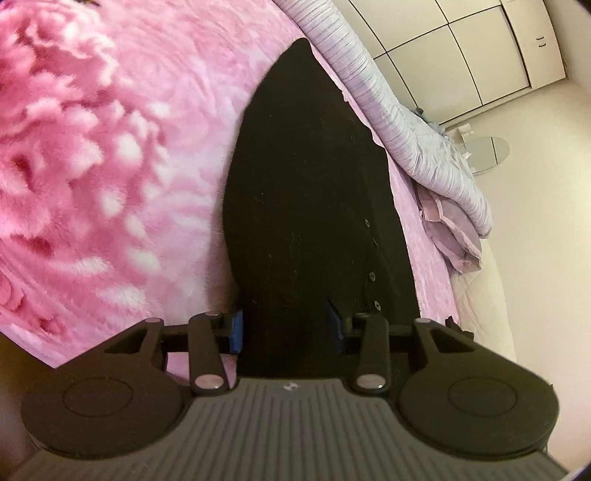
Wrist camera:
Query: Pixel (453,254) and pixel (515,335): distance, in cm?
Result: 56.8 cm
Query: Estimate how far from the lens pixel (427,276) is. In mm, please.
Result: Approximately 738 mm.
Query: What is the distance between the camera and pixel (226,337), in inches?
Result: Its depth is about 3.5 in.
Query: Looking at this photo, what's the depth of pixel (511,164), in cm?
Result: The depth is 149.5 cm.
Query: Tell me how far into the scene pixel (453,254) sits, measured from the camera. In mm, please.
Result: About 1144 mm.
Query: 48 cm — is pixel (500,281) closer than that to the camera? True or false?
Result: false
